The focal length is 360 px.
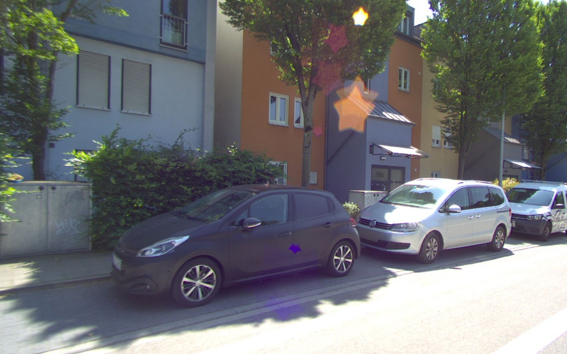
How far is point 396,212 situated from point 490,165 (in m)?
16.7

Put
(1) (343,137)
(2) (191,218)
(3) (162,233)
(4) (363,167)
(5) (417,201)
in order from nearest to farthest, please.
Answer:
(3) (162,233) < (2) (191,218) < (5) (417,201) < (4) (363,167) < (1) (343,137)

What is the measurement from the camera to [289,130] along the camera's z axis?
49.8 ft

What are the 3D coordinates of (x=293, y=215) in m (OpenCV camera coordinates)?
(0.16, 0.56, 5.40)

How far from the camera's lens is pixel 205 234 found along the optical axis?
457 centimetres

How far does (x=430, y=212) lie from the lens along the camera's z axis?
721 centimetres

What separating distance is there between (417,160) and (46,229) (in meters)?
17.9

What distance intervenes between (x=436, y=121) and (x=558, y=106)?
8.20m

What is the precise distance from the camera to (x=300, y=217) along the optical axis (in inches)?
216

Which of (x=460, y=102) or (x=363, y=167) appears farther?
(x=460, y=102)

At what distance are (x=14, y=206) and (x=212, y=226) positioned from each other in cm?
406

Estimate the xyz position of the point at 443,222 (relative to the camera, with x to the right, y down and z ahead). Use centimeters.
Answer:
(335, 91, 731)

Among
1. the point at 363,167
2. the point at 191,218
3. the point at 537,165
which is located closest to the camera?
the point at 191,218

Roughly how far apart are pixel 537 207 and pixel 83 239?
1239 cm

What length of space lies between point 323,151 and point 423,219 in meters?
9.39

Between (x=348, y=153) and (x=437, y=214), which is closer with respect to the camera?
(x=437, y=214)

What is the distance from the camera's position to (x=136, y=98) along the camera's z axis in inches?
444

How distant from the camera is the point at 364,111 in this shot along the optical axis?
14.3 metres

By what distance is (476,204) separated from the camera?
26.7 ft

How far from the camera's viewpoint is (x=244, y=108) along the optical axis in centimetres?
1402

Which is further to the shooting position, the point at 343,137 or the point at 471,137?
the point at 471,137

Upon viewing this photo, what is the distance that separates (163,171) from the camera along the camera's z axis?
24.1 feet

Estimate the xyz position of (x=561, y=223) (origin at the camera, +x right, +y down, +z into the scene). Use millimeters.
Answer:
(9086, 1465, 11200)
